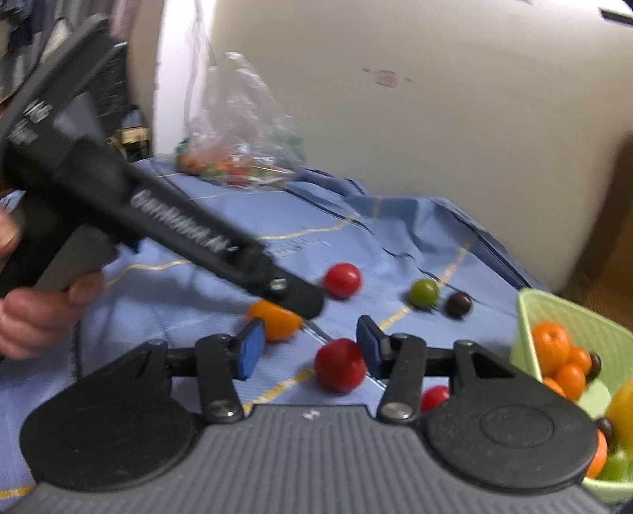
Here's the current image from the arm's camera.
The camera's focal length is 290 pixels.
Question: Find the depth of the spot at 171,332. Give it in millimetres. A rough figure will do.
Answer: about 170 millimetres

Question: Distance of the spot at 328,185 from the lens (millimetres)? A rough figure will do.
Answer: about 477 millimetres

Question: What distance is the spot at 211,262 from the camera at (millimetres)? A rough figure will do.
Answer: about 94 millimetres

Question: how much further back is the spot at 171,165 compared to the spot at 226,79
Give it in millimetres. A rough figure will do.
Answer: about 131 millimetres

